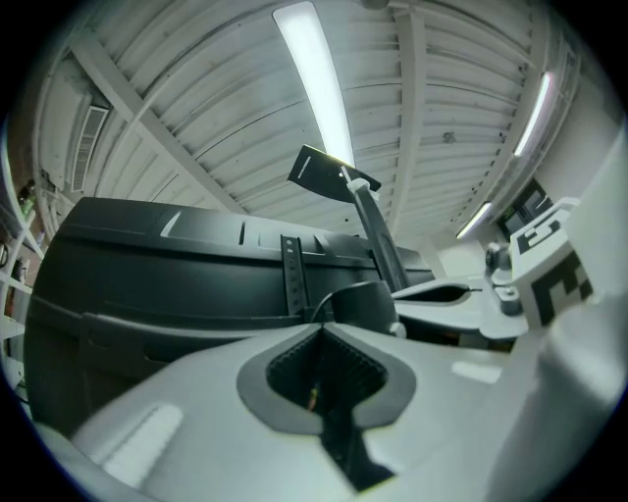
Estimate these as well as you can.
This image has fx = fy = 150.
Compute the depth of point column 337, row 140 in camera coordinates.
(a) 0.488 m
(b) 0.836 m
(b) 0.836 m
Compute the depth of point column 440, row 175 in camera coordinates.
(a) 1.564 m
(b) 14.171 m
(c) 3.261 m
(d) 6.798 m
(a) 1.564 m
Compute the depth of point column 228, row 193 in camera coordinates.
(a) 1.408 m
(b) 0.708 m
(a) 1.408 m
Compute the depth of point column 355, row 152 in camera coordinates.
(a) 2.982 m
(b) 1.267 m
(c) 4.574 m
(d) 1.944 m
(b) 1.267 m
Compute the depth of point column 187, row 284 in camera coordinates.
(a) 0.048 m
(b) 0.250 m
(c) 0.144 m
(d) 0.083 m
(c) 0.144 m
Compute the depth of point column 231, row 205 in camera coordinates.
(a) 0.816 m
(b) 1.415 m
(b) 1.415 m
